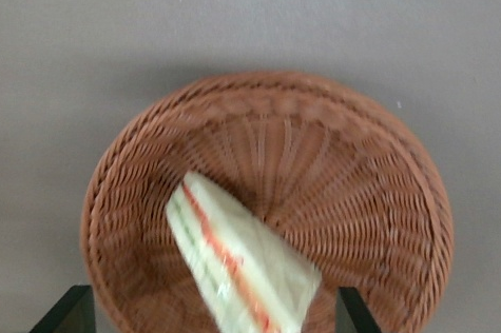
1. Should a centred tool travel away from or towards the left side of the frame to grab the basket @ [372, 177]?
away from
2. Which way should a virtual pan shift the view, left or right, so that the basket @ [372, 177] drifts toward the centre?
right
